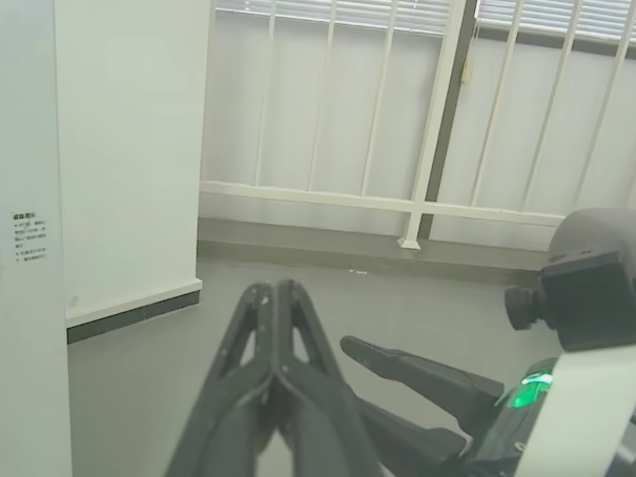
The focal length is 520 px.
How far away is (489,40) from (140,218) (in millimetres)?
1305

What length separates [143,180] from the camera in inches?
49.20

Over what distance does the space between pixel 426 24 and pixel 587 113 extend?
66.0 cm

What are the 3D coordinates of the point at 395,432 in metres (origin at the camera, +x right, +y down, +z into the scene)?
(0.032, 0.081, 0.216)

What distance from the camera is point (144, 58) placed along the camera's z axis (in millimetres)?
1163

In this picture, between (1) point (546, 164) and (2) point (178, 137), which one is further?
(1) point (546, 164)

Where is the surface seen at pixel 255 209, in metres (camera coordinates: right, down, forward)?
(-0.251, -0.112, 2.073)

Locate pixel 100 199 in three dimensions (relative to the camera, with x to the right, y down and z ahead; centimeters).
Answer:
(-50.0, -9.0, 116.9)

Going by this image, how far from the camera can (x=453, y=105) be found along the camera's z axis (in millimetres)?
1866

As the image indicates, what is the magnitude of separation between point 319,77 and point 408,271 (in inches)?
30.53

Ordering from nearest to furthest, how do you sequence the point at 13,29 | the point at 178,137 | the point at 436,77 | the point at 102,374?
1. the point at 13,29
2. the point at 102,374
3. the point at 178,137
4. the point at 436,77

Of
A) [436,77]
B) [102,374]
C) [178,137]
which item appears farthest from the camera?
[436,77]

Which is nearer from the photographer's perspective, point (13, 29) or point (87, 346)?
point (13, 29)

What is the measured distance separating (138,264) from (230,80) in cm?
88.0

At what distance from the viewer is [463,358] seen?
1.429 meters

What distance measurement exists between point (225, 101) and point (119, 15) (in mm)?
828

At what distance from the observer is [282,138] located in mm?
1960

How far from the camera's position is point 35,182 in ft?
1.490

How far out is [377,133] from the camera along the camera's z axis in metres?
1.931

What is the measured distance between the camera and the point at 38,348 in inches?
19.72

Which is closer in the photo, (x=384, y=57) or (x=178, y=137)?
(x=178, y=137)

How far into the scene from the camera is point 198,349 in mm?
1244

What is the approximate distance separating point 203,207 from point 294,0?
0.826 meters
